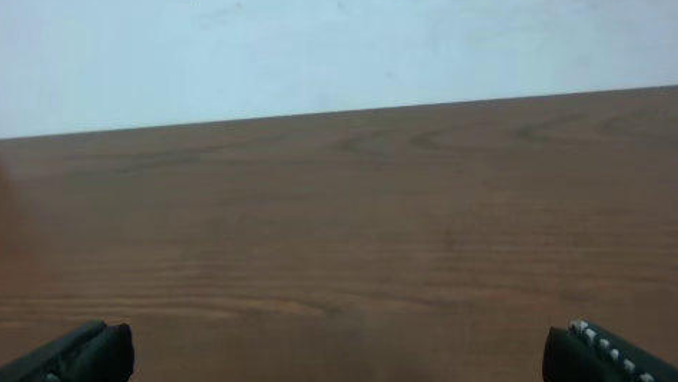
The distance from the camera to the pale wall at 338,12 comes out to 0.54 m.
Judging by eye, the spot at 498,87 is 0.58 m from the camera.
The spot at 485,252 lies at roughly 0.36 m from the camera.
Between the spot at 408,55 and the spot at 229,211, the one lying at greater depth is the spot at 408,55.
